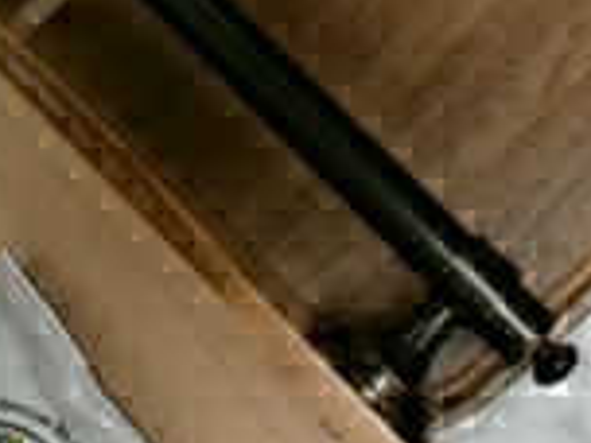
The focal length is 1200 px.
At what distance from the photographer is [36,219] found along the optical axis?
44.6 centimetres

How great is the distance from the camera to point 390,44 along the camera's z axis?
44.9cm

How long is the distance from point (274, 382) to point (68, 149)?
0.123 meters

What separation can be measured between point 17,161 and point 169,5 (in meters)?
0.100

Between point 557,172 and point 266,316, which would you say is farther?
point 557,172

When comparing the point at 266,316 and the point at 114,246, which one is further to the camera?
the point at 114,246

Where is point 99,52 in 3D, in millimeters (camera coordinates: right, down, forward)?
(-75, -65, 459)

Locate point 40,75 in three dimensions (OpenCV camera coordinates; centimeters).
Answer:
(-8.0, -4.6, 37.7)

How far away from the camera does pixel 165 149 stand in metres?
0.456

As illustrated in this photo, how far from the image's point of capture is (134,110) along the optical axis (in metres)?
0.457

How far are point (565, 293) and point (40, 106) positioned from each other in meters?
0.200

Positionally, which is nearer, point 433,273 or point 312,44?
point 433,273

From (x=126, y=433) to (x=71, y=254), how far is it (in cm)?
6.9

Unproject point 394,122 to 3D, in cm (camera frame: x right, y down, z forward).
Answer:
(3.7, -3.7, 44.8)

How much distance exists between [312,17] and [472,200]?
0.301 ft

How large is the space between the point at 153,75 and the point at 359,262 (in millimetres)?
106

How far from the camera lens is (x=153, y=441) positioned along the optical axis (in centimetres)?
44.0

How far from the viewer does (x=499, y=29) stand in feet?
1.459

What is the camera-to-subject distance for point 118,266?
1.449 ft

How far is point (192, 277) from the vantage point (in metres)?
0.358

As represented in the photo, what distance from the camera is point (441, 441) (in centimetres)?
44.7
